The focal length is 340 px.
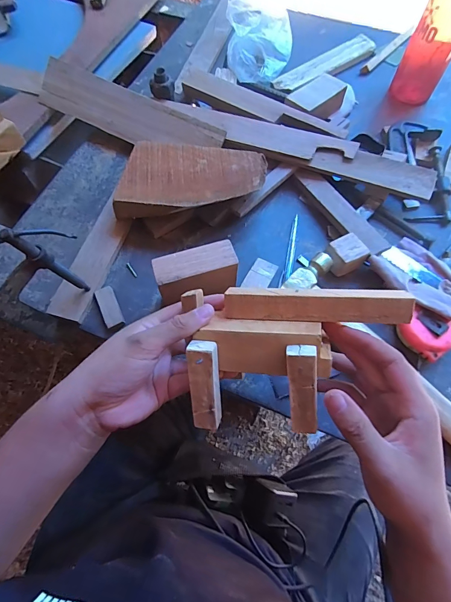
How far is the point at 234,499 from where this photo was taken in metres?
0.501

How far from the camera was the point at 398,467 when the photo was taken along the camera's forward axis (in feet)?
0.761

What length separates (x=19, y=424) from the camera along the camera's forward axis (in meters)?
0.270

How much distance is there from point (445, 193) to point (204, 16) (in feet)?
1.958

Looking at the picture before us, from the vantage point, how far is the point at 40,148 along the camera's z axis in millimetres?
563

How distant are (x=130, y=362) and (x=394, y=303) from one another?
0.673 ft

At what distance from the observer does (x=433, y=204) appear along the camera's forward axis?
496mm

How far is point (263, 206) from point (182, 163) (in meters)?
0.132

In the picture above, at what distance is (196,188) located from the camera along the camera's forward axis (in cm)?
44.6

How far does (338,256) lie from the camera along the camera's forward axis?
1.408ft

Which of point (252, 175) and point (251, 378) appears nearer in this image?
point (251, 378)

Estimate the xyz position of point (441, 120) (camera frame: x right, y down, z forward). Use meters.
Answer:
(0.363, -0.304, 0.571)

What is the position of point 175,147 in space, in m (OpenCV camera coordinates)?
(-0.071, -0.216, 0.476)

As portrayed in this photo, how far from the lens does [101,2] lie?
26.42 inches

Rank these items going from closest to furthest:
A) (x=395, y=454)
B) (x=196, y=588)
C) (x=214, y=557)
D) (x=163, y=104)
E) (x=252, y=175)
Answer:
(x=395, y=454) < (x=196, y=588) < (x=214, y=557) < (x=252, y=175) < (x=163, y=104)

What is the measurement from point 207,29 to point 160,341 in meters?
0.701

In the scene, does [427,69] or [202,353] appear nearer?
[202,353]

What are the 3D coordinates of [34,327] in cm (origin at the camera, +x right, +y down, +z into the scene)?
(-22.2, 3.1, 39.3)

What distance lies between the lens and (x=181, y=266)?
0.364m

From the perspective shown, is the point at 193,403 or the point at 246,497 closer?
the point at 193,403

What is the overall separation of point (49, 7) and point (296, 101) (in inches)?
26.26

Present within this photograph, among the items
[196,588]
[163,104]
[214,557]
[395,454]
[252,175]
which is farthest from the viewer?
[163,104]

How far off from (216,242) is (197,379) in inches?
6.41
